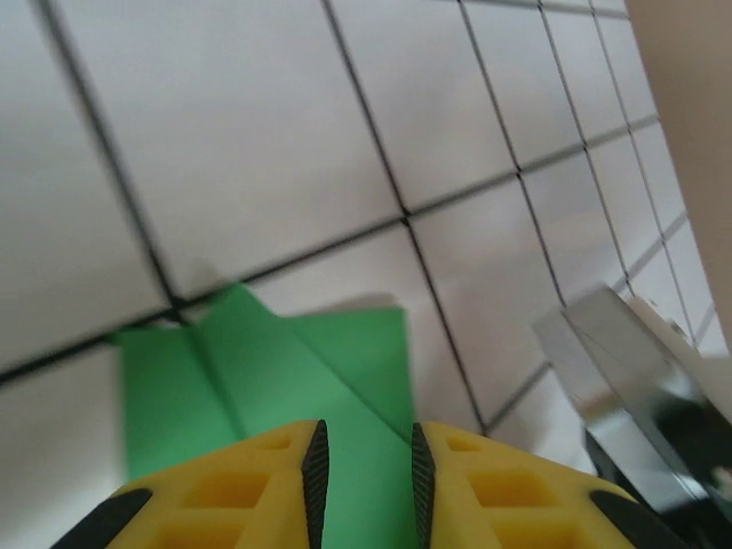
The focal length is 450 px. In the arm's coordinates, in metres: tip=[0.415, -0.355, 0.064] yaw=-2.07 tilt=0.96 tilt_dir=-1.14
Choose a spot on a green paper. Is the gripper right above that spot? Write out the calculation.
Green paper: pixel (176, 420)
Spot straight below the gripper: (256, 427)
Offset right in the picture ≈ -0.023 m
Offset up in the picture ≈ 0.002 m
Picture right, in the arm's axes = (cos(yaw), sin(yaw)) = (cos(-2.07), sin(-2.07)) = (-0.479, -0.878)
Picture up, in the arm's axes = (-sin(yaw), cos(yaw)) = (0.878, -0.479)
Move = offset right × picture right + offset up × picture up = -0.023 × (-0.479, -0.878) + 0.002 × (0.878, -0.479) = (0.013, 0.019) m
Target = tip + move = (0.415, -0.355) + (0.013, 0.019) = (0.428, -0.336) m
Length of the move = √(0.013² + 0.019²) = 0.023 m
Lined up (within 0.02 m)? 0.023 ≥ 0.02, so no
